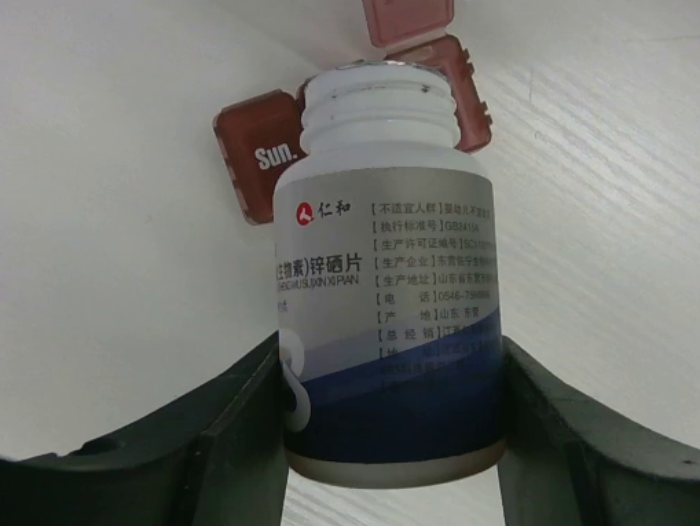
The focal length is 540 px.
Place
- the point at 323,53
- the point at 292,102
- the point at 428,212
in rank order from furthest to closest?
the point at 323,53, the point at 292,102, the point at 428,212

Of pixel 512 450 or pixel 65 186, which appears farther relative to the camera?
pixel 65 186

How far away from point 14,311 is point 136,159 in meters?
0.073

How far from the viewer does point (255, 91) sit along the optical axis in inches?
7.85

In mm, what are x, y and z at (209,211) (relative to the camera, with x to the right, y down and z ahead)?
(-51, -19, 202)

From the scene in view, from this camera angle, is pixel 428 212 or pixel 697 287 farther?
pixel 697 287

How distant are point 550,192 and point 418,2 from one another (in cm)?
8.1

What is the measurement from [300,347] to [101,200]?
0.436ft

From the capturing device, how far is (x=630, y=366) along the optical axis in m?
0.196

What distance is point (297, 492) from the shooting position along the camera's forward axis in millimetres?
204

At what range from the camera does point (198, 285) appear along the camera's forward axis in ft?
0.666

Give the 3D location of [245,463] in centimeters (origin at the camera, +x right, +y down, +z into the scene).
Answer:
(-1.9, 3.6, 9.7)

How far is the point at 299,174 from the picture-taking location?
0.110 m

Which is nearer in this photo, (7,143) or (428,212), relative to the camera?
(428,212)

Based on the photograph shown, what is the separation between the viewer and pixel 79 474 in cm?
4.8

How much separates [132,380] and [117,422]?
0.017 metres

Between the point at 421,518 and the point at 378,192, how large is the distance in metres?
0.152

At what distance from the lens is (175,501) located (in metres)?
0.068

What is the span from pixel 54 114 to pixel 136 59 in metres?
0.036

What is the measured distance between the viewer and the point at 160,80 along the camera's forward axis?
0.201 m

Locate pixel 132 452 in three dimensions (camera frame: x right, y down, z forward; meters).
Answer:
(-0.029, 0.025, 0.072)

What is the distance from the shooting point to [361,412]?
0.323 feet

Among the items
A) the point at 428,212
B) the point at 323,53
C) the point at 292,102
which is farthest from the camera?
the point at 323,53
